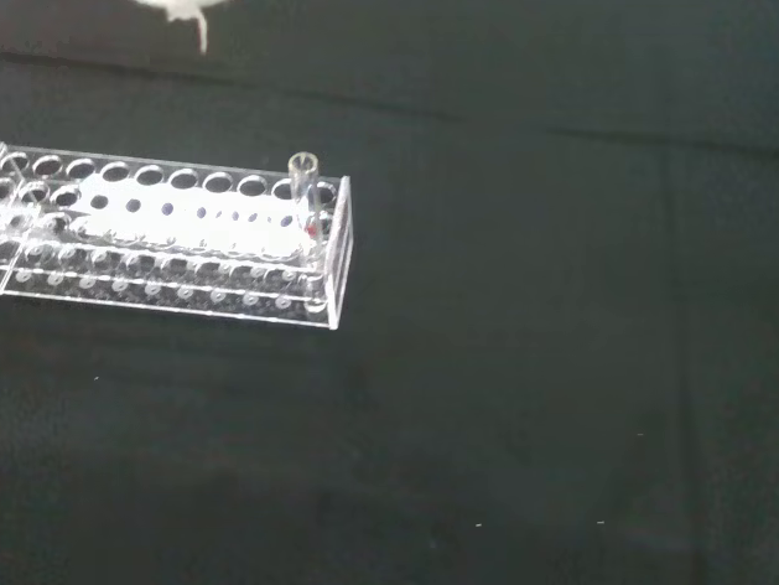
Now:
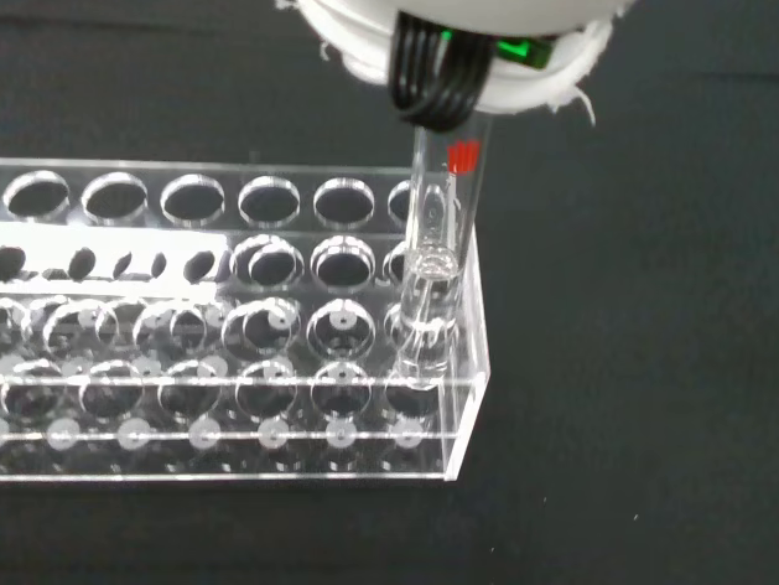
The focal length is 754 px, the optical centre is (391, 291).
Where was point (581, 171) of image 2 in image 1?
[451, 178]
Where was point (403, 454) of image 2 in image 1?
[312, 315]
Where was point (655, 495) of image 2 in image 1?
[434, 346]
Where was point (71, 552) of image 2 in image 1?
[150, 340]
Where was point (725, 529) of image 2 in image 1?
[463, 365]
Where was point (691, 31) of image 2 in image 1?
[552, 93]
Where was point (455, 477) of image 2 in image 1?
[335, 327]
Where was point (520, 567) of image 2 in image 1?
[357, 369]
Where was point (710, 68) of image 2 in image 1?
[554, 119]
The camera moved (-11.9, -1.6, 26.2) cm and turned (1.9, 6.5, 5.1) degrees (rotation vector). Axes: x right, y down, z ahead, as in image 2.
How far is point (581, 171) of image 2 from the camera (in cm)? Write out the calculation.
In image 1: (451, 178)
Lens distortion: small
Corrected for the turn = (451, 178) rotated by (-1.9, -6.5, -5.1) degrees = (356, 203)
Shift in x = 356 - 581 = -225 px
Pixels from centre = 356 - 391 = -35 px
Depth = (focal length × move right - pixels from centre × move ahead) / shift = (754 × (-11.9) - (-35) × 26.2) / (-225) = (-8972.6 - (-917)) / (-225) = -8055.6 / (-225) = 35.8 cm
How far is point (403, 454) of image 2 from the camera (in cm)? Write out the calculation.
In image 1: (312, 315)
Lens distortion: small
Corrected for the turn = (312, 315) rotated by (-1.9, -6.5, -5.1) degrees = (228, 352)
Shift in x = 228 - 403 = -175 px
Pixels from centre = 228 - 391 = -163 px
Depth = (focal length × move right - pixels from centre × move ahead) / shift = (754 × (-11.9) - (-163) × 26.2) / (-175) = (-8972.6 - (-4270.6)) / (-175) = -4702 / (-175) = 26.9 cm
